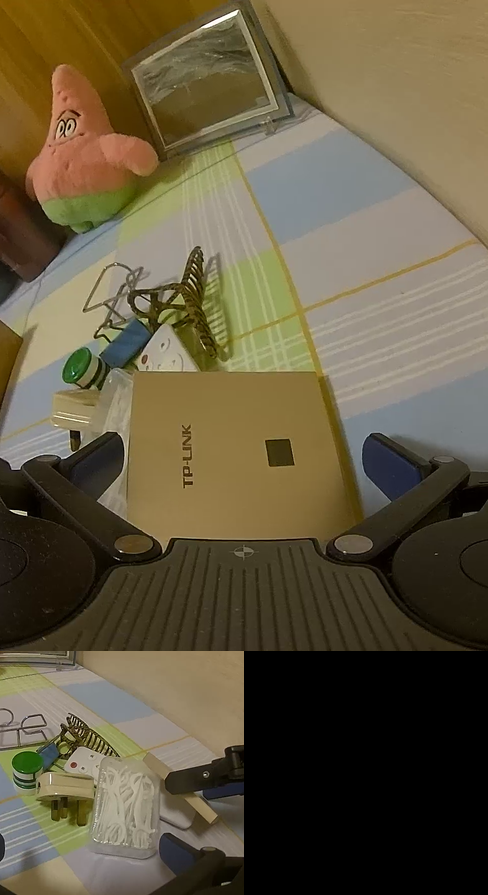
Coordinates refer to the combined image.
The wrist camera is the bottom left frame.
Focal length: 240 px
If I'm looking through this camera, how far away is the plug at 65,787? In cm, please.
Approximately 19.0 cm.
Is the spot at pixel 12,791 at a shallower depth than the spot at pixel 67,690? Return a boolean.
true
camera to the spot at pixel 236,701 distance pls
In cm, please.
Depth: 32.1 cm.
